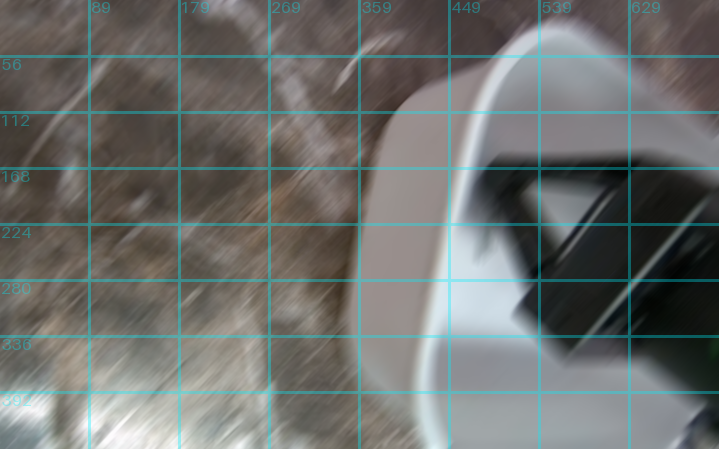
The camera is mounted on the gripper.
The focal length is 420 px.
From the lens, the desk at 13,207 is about 120 millimeters away.
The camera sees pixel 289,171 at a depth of 182 millimeters.
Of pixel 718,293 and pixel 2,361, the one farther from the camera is pixel 718,293.
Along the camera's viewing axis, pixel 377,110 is 208 millimeters out.
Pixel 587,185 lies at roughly 194 millimeters from the camera.
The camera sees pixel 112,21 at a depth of 136 millimeters.
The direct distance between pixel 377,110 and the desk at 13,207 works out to 154 millimeters.
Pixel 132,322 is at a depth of 146 millimeters.
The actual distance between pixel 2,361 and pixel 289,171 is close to 126 millimeters.
